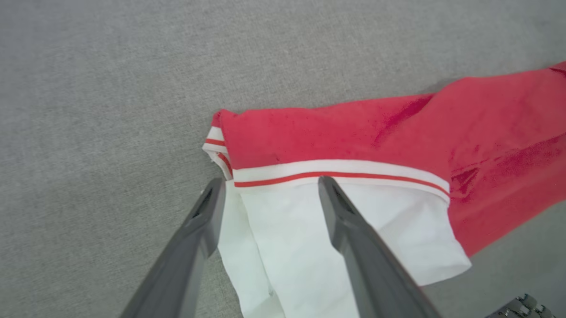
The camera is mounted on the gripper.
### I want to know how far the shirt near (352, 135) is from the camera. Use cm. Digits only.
18.8

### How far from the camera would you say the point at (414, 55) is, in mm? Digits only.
209

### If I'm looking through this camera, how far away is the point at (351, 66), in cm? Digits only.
19.9

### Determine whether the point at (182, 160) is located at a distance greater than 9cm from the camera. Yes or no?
yes

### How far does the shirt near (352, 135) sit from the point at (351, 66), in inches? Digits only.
2.5

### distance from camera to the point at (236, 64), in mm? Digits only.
186

